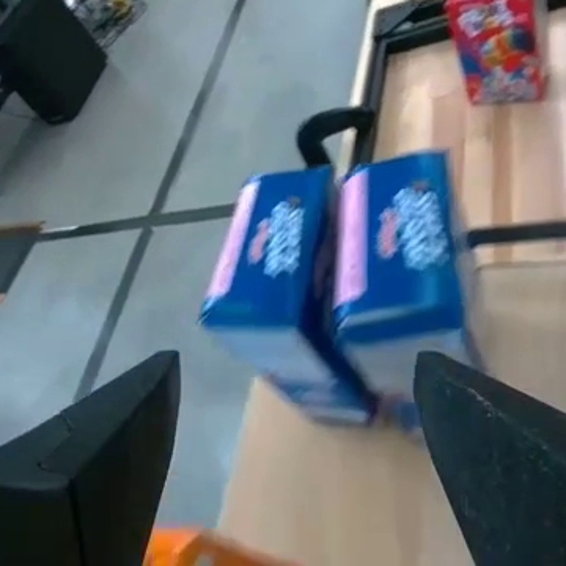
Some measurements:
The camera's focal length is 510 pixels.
Quick check: fingertips to the box at x=266, y=308, along the approach axis, how far in meters? Roughly is fine. Just the number.
0.07
